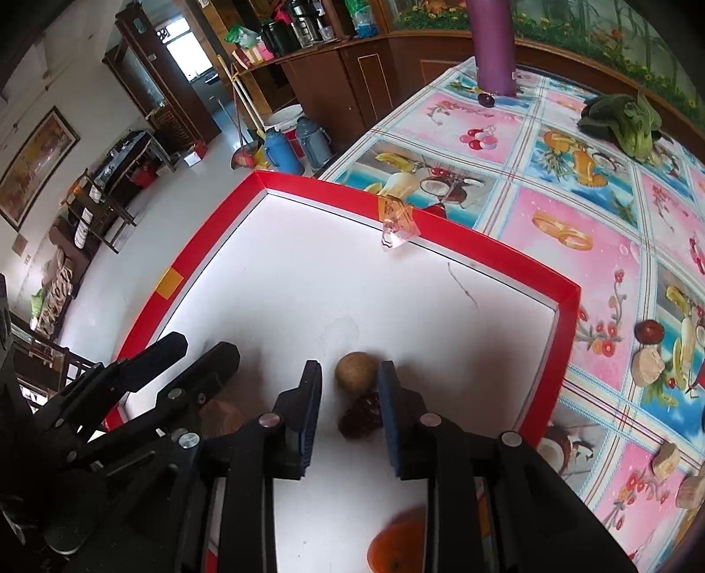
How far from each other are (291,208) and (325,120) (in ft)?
4.850

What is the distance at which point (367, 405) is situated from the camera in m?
0.126

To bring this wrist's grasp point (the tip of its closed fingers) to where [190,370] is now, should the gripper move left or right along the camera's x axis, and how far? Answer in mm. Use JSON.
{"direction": "left", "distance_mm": 75}

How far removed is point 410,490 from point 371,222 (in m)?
0.166

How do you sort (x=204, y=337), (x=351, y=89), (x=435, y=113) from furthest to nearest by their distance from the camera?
(x=351, y=89) → (x=435, y=113) → (x=204, y=337)

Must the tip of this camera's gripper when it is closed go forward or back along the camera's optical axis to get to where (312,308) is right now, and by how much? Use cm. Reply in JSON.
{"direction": "forward", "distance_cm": 3.9}

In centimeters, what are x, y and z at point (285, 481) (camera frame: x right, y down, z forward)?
(-3.6, 10.2, 12.3)

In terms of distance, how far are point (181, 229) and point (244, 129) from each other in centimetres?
96.2

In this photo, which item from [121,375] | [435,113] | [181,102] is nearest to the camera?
[121,375]

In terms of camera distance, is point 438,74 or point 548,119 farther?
point 438,74

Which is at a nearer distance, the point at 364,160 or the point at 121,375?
the point at 121,375

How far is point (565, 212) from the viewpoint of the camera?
0.157 meters

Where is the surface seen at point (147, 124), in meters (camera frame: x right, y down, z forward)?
(-3.221, -2.778, 2.731)

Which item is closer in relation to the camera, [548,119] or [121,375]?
[121,375]

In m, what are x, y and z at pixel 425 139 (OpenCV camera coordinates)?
(0.077, -0.161, 0.234)

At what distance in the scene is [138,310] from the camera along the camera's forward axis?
1487 mm

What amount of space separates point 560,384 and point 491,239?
0.083 m

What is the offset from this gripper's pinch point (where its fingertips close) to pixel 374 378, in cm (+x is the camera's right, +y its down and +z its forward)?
(1.1, 0.2, -0.3)

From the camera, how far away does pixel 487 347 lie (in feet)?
0.436

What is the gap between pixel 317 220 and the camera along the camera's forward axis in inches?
7.92

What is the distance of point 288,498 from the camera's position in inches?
4.65

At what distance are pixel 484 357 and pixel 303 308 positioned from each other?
11.2 cm

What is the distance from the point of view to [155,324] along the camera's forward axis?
188 millimetres

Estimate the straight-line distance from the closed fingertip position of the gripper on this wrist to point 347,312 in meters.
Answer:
0.043

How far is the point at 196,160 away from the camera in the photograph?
2396mm

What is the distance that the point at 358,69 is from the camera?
3.114 feet

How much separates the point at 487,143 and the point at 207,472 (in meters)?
0.317
